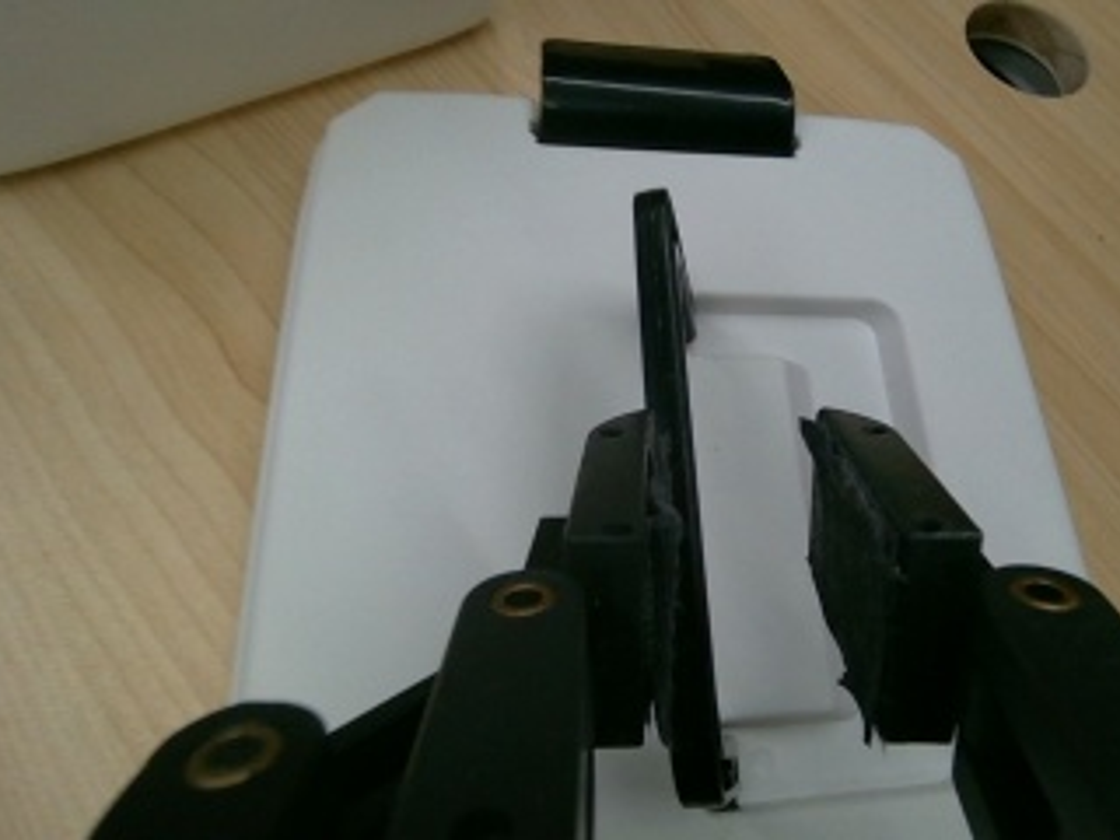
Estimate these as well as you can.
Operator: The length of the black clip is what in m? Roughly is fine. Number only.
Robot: 0.07
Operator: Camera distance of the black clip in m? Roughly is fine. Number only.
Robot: 0.20
